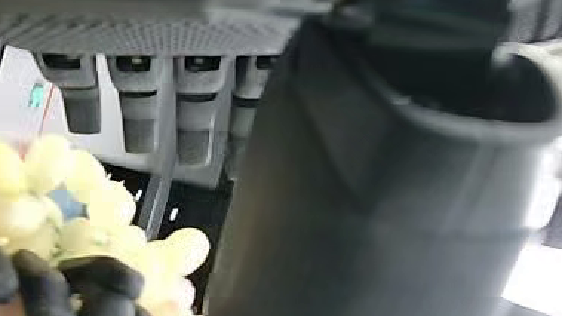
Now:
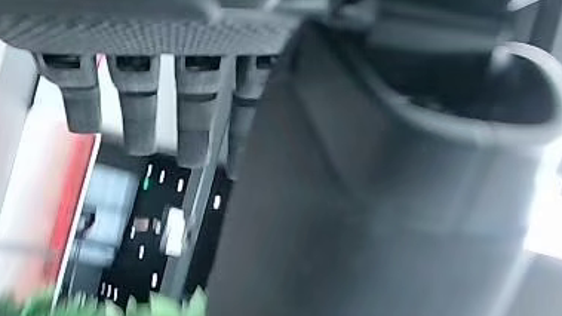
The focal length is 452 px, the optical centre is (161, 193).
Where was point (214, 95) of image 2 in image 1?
on the gripper
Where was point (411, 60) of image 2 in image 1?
on the gripper
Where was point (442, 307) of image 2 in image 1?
on the gripper
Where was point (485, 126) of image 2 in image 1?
on the gripper
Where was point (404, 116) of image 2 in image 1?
on the gripper
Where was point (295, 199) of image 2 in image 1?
on the gripper
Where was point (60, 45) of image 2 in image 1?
on the gripper
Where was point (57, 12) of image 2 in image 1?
on the gripper
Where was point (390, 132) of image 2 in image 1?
on the gripper
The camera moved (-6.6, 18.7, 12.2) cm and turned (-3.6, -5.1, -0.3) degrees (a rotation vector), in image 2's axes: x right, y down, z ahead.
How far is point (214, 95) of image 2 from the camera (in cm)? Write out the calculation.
Same point in image 1: it moves with the camera, so can't triangulate
Estimated depth ~ 14.5 cm
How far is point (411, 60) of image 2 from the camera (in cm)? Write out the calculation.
Same point in image 1: it moves with the camera, so can't triangulate
Estimated depth ~ 5.1 cm
